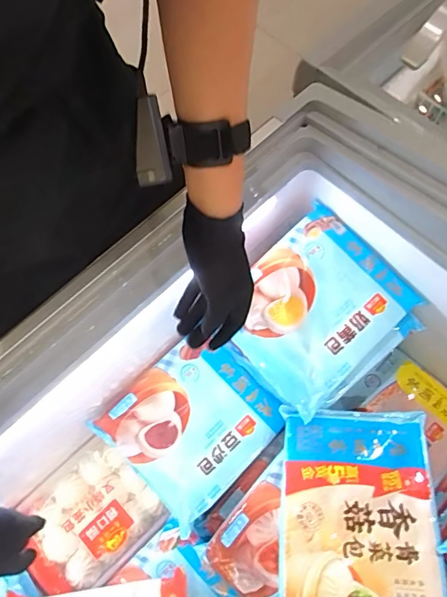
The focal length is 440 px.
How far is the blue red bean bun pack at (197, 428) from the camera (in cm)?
62.3
